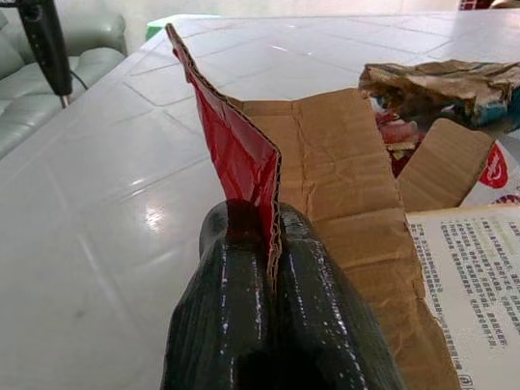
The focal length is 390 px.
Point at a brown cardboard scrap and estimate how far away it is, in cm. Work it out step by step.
Location: (441, 174)
Opposite edges: (415, 152), (470, 188)
Span in pixels = sqrt((470 - 415)^2 + (188 - 152)^2) = 66 px
True span: about 3.3 cm
Depth = focal length * true span / span in pixels = 390 * 3.3 / 66 = 19.5 cm
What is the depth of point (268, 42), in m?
0.569
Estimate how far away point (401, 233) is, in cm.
11.3
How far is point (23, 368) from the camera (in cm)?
14.7
